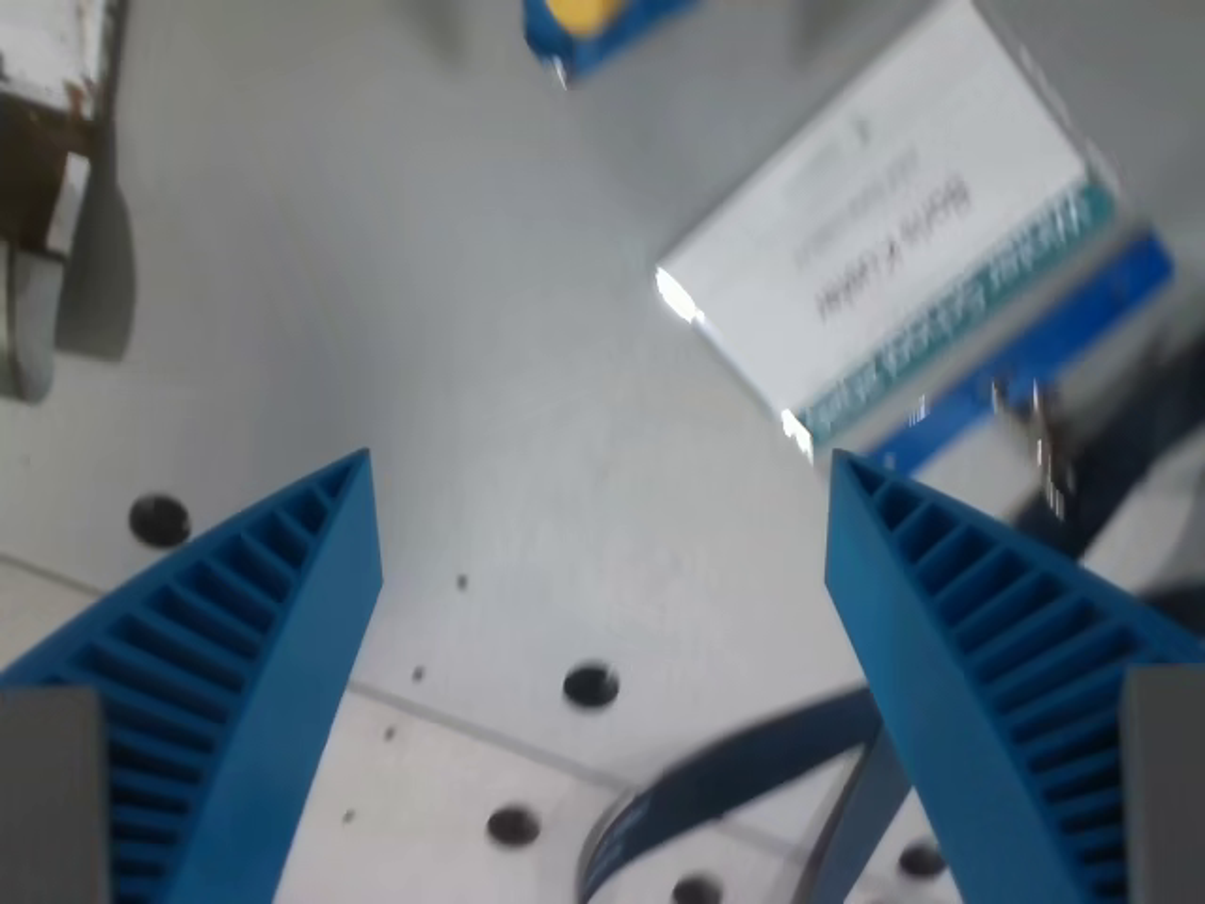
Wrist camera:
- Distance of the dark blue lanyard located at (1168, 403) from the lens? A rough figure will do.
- 12 inches
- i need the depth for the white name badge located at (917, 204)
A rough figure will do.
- 12 inches
